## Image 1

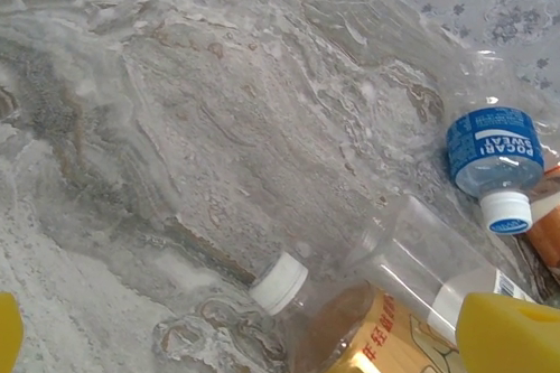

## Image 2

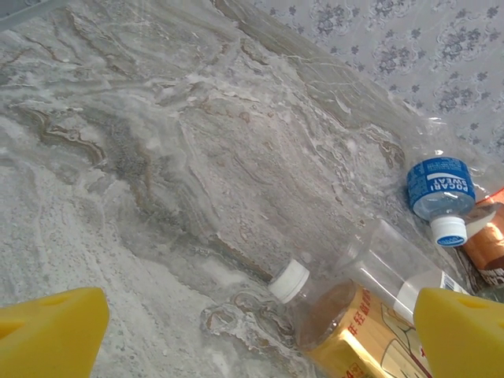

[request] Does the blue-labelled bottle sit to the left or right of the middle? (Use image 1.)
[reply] right
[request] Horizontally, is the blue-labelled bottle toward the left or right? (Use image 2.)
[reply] right
